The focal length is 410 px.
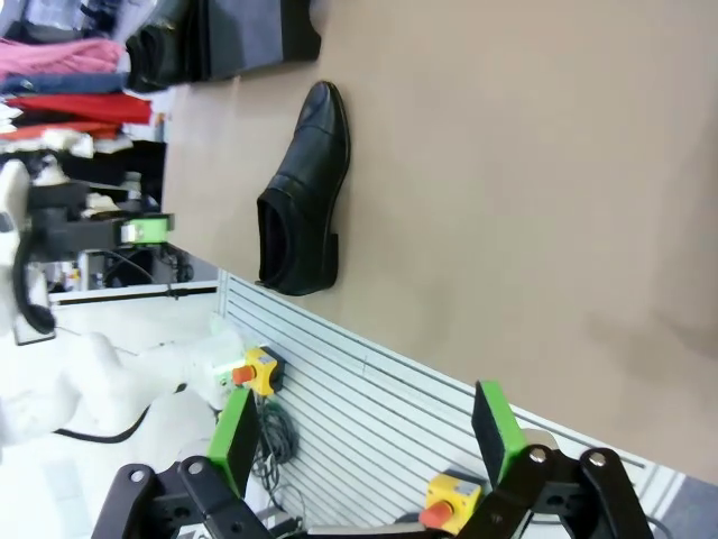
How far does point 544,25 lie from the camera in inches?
12.33

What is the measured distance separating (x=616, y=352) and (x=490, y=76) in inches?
11.30

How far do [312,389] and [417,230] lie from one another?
0.482 meters

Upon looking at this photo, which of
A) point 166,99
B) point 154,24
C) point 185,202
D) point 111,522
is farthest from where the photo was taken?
point 166,99

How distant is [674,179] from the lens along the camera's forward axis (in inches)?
10.15

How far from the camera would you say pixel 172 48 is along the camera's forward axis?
0.591m

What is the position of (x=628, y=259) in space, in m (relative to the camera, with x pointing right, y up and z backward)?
(0.226, 0.013, -0.293)

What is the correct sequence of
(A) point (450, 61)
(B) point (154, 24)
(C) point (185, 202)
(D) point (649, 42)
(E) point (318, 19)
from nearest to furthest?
(D) point (649, 42)
(A) point (450, 61)
(E) point (318, 19)
(B) point (154, 24)
(C) point (185, 202)

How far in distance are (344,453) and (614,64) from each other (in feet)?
2.484

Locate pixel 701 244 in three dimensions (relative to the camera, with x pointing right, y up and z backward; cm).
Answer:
(27.6, 2.5, -24.7)

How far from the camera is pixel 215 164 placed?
729 millimetres

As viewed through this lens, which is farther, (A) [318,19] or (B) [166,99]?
(B) [166,99]

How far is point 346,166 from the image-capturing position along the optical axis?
0.493 metres

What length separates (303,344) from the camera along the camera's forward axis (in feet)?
2.631

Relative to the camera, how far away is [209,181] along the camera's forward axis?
2.449ft

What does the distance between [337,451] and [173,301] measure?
2.407 ft

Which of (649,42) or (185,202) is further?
(185,202)

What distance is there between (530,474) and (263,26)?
59.1 cm

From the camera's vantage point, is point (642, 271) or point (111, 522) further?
point (642, 271)

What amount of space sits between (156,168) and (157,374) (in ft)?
4.679

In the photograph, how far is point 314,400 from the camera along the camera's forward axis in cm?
79.3

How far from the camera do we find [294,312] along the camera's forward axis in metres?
0.817

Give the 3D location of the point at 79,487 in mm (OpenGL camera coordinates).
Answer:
(-1241, -932, -1306)
